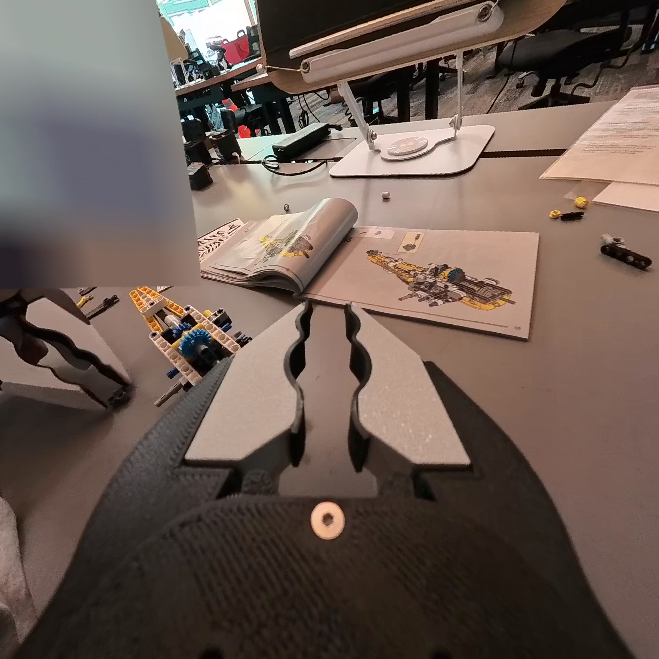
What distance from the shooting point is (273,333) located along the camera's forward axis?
10.7 cm

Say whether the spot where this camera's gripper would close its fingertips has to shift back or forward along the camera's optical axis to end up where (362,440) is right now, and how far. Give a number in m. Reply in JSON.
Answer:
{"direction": "back", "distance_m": 0.081}

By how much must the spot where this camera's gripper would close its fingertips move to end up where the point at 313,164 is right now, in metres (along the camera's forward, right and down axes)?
(0.375, -0.030, -0.301)

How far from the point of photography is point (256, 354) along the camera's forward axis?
0.315ft

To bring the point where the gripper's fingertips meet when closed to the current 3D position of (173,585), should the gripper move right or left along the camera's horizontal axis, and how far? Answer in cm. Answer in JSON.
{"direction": "left", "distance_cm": 2.4}

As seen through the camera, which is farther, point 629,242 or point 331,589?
point 629,242

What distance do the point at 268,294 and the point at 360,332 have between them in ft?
0.668

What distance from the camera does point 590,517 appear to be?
0.124 m

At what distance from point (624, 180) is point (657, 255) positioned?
0.119 metres

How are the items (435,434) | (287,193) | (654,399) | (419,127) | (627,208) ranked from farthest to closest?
(419,127) → (287,193) → (627,208) → (654,399) → (435,434)

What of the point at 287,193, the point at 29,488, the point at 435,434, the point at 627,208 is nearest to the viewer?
the point at 435,434

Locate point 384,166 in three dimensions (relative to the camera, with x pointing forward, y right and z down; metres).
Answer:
(0.427, 0.085, -0.252)

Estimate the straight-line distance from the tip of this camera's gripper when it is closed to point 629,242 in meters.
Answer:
0.253

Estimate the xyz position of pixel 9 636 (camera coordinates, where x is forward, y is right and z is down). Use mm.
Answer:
(149, -172, 165)

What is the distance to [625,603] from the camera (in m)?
0.107

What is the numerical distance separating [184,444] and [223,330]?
0.500 feet

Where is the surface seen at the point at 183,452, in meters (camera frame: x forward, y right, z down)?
(0.065, -0.034, 0.029)

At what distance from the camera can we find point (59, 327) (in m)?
0.233

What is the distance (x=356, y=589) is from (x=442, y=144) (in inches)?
20.94

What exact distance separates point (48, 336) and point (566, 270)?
16.73 inches

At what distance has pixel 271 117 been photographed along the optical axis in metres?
2.338

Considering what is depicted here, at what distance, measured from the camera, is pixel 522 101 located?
2.315m

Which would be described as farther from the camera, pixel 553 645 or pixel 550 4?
pixel 550 4

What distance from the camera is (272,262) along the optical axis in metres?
0.277

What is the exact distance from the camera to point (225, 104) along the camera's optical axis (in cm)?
340.7

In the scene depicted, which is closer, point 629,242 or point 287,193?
point 629,242

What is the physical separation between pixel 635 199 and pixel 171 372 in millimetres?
416
